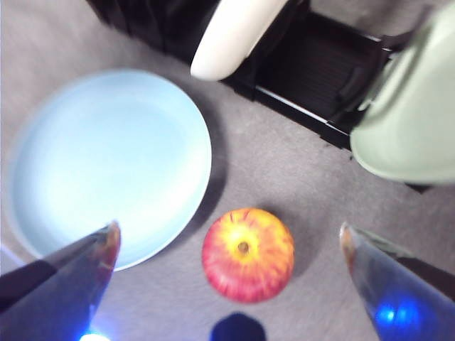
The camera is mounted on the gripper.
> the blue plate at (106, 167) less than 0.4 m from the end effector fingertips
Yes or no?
yes
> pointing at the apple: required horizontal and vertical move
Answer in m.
0.01 m to the right and 0.06 m down should do it.
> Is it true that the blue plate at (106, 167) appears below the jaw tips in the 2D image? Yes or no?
No.
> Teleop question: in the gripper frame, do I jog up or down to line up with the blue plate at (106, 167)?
In the gripper's frame, the vertical direction toward the blue plate at (106, 167) is down.
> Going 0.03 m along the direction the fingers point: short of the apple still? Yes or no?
yes
